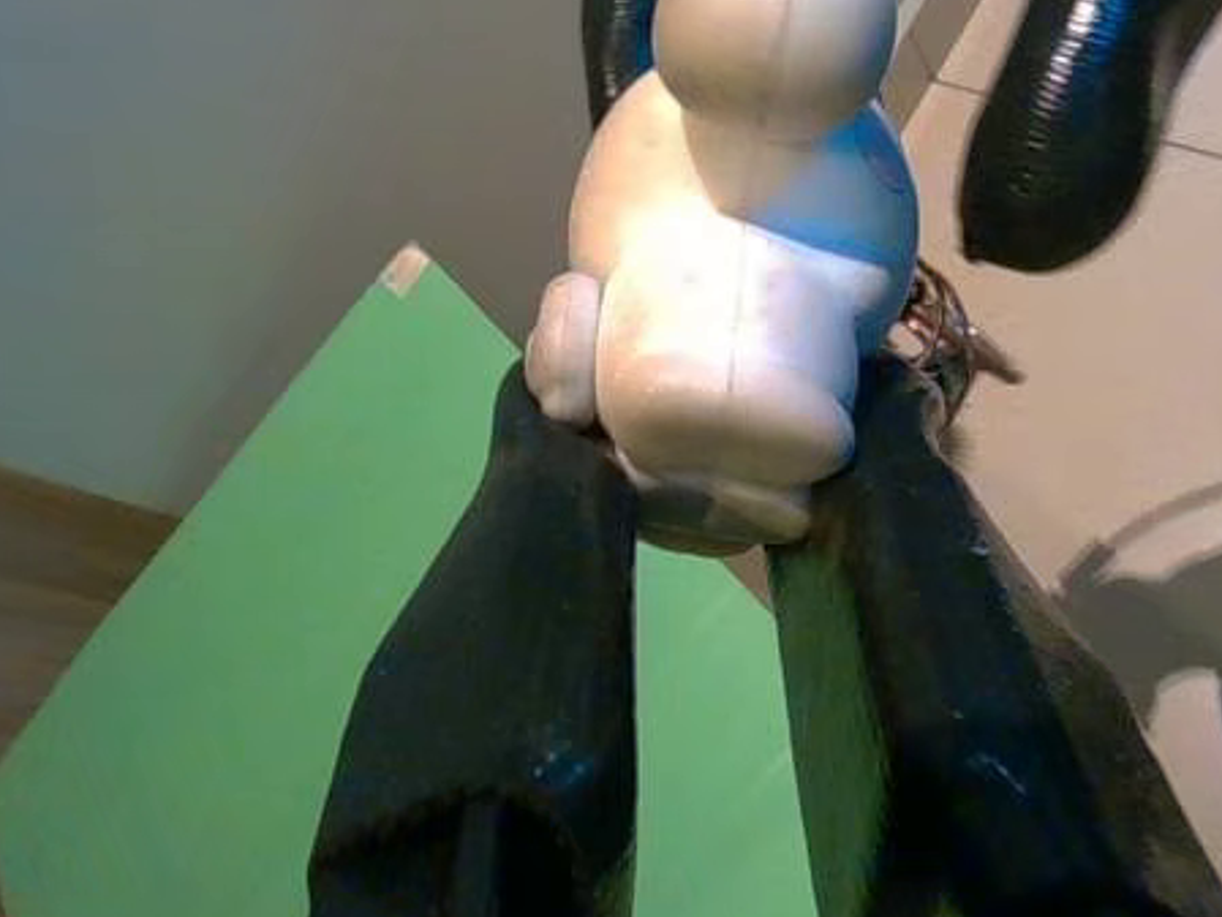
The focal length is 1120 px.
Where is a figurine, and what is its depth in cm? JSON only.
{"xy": [741, 210], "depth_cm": 7.9}
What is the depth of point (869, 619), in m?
0.068
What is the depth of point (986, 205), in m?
0.099
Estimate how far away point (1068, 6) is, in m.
0.098
